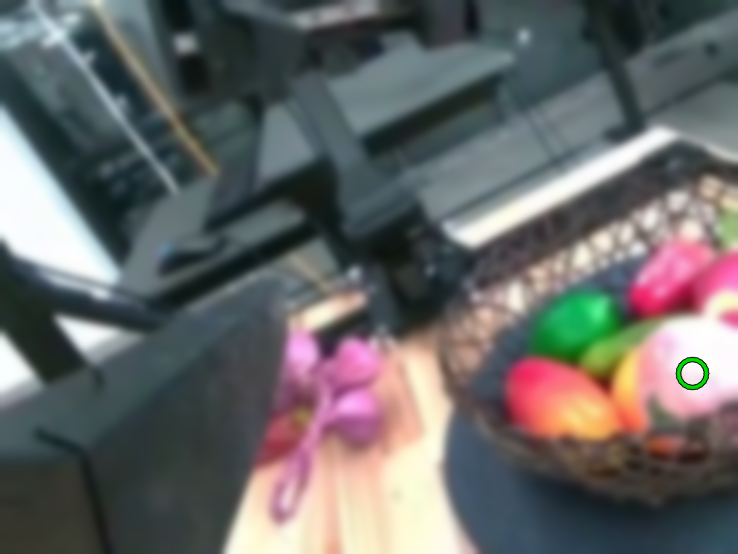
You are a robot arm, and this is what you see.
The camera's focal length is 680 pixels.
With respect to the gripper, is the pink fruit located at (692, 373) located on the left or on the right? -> right
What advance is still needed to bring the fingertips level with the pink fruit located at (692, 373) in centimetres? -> 21.0
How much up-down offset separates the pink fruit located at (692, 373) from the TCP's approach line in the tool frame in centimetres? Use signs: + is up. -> -16.8
